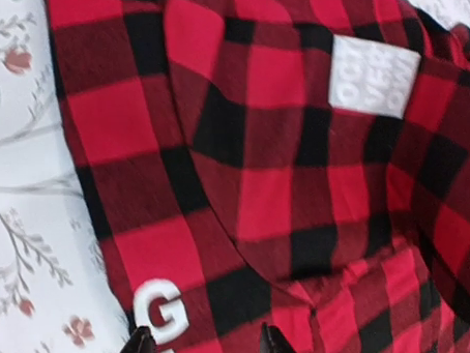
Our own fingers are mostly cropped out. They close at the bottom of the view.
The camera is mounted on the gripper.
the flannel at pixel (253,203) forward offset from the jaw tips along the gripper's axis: 0.105 meters.
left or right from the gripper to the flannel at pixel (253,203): Right.
